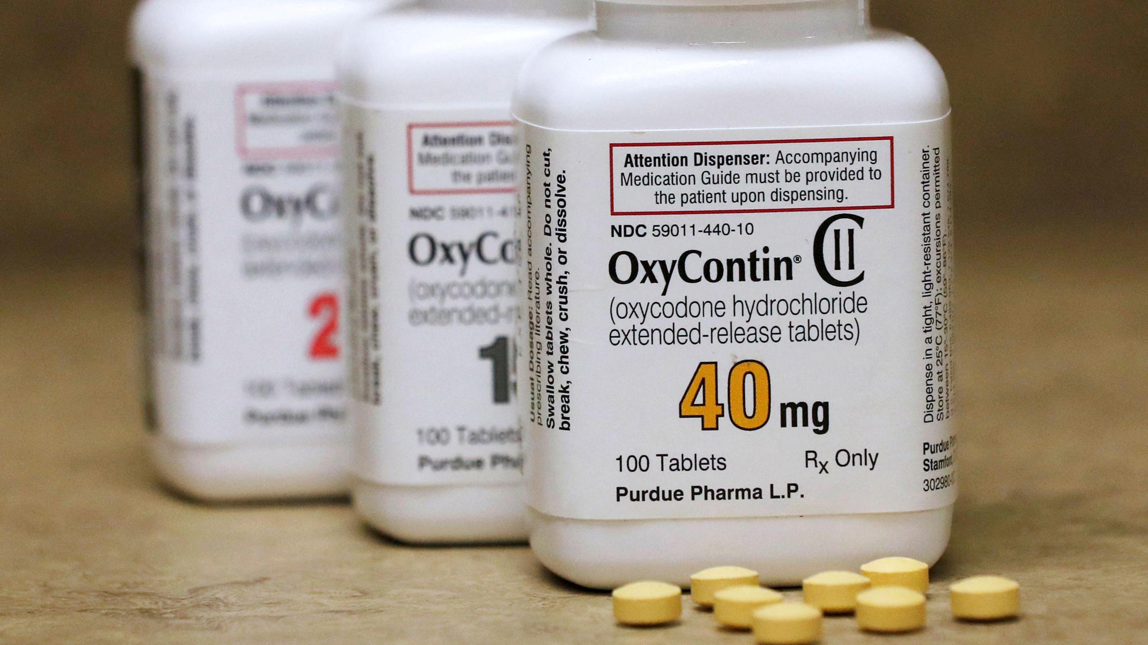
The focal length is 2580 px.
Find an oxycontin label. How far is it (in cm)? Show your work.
Pixel: (736, 322)
Edges: (523, 328), (950, 314)
Span in pixels = √((950 − 523)² + (328 − 314)²) = 427 px
Actual span ≈ 4.5 cm
Distance = focal length × actual span / span in pixels = 2580 × 4.5 / 427 = 27.2 cm
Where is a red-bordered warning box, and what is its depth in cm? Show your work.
Pixel: (749, 210)
Edges: (611, 178), (893, 173)
Span in pixels = √((893 − 611)² + (178 − 173)²) = 282 px
Actual span ≈ 3.0 cm
Distance = focal length × actual span / span in pixels = 2580 × 3.0 / 282 = 27.4 cm
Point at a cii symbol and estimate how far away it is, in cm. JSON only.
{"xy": [838, 249], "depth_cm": 27.3}
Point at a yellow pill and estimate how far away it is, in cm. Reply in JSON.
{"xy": [985, 598], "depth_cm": 26.5}
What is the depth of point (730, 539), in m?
0.275
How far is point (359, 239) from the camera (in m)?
0.302
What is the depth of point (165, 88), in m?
0.322
